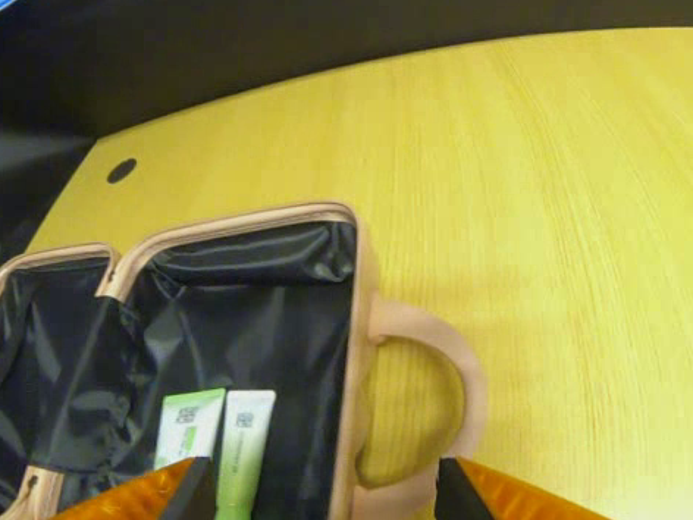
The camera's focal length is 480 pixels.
viewer distance to the suitcase at x=191, y=370 - 14 inches
the counter at x=661, y=282 depth from viewpoint - 12 inches
true distance the counter at x=661, y=282 to the suitcase at x=191, y=370 - 15 inches
the spot at x=141, y=207 vs the spot at x=270, y=511 depth delta - 11 inches
